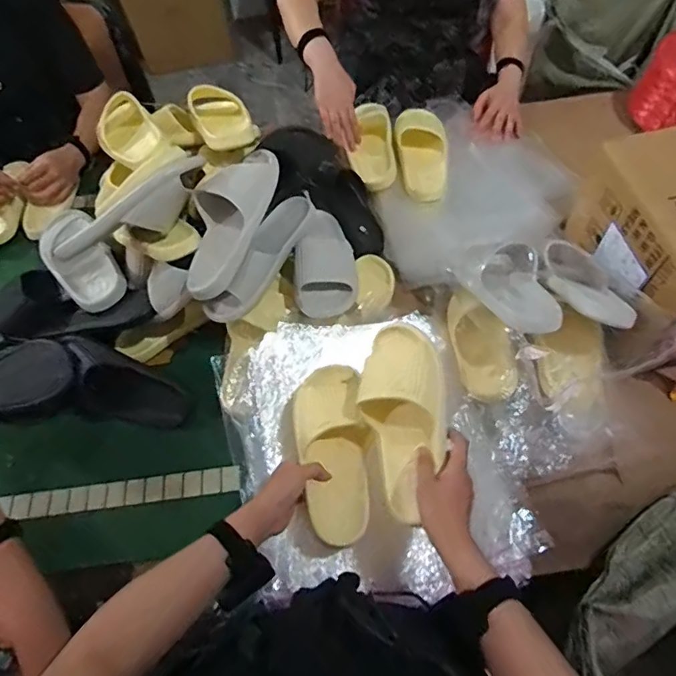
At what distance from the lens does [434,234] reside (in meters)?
0.917

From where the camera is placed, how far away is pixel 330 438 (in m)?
0.672

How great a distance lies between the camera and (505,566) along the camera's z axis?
62.4cm

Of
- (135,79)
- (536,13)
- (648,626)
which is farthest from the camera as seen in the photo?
(135,79)

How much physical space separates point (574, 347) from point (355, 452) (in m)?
0.366

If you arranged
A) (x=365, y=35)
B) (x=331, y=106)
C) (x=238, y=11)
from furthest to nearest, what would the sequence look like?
(x=238, y=11) → (x=365, y=35) → (x=331, y=106)

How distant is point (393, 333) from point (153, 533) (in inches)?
18.07

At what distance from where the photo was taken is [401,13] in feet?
3.652

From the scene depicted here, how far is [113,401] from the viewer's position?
773 millimetres

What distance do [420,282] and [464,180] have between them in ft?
0.815

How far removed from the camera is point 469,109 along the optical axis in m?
1.050

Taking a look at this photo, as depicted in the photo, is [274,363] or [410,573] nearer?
[410,573]

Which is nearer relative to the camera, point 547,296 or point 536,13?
point 547,296

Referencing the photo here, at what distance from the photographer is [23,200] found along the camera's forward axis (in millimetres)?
1006

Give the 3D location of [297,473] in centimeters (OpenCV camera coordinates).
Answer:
(-4.9, 16.4, 58.7)

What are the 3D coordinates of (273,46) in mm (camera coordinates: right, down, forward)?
(-285, -1288, 2144)

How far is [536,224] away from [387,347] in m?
0.435

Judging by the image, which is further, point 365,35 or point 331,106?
point 365,35

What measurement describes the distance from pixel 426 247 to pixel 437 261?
41 millimetres

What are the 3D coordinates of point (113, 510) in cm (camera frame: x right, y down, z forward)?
(-34.1, 26.2, 73.5)

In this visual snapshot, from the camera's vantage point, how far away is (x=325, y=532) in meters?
0.605

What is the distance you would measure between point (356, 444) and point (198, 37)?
2234mm

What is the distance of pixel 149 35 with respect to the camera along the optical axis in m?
2.076
